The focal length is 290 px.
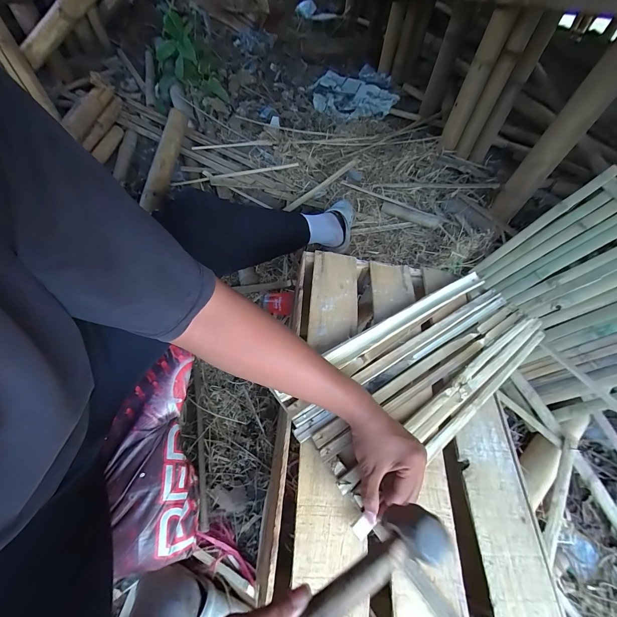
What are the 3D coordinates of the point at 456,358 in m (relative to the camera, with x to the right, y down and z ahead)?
(0.266, 0.090, 0.517)

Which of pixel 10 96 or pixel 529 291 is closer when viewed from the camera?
pixel 10 96

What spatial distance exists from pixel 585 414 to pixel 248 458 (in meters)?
0.816

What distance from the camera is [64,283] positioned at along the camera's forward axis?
23.1 centimetres

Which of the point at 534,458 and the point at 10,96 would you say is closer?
the point at 10,96

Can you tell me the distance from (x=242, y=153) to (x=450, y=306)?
106.2 cm

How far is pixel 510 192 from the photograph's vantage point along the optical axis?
1.080 meters

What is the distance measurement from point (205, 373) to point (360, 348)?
0.487m

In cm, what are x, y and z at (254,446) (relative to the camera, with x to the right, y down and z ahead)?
(-13.2, 33.7, 70.4)

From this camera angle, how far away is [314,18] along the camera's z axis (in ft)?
6.671

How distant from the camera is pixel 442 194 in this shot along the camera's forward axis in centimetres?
116.4

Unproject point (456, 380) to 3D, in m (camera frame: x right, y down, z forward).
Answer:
(0.250, 0.121, 0.485)

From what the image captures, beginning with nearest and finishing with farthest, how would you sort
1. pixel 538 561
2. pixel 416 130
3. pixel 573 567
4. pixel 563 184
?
pixel 538 561 → pixel 573 567 → pixel 563 184 → pixel 416 130

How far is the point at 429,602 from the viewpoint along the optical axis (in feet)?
1.104

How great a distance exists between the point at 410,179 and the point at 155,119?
1081mm

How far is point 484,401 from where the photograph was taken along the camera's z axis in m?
0.483

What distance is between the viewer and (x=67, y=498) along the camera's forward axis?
400 mm

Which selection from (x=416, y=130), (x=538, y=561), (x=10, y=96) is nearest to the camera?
(x=10, y=96)

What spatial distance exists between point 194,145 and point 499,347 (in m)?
1.259

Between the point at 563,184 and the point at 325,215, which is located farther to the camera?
the point at 563,184

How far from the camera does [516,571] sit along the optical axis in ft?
1.198

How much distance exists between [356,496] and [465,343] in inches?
13.18

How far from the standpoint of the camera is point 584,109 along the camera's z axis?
0.822 meters
